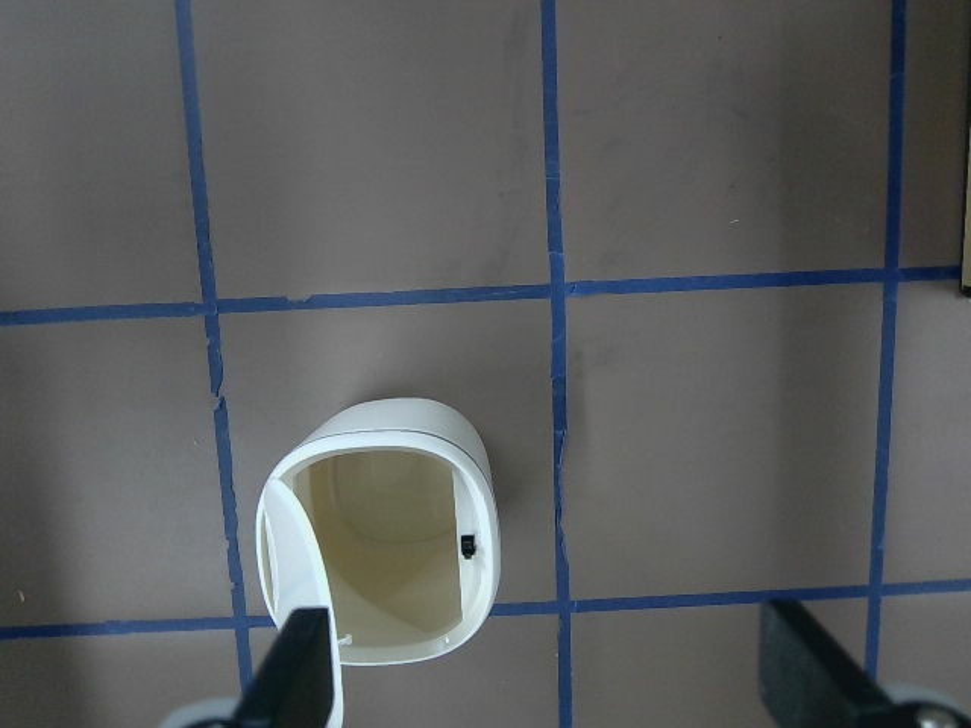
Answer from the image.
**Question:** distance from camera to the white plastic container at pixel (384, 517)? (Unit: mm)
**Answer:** 508 mm

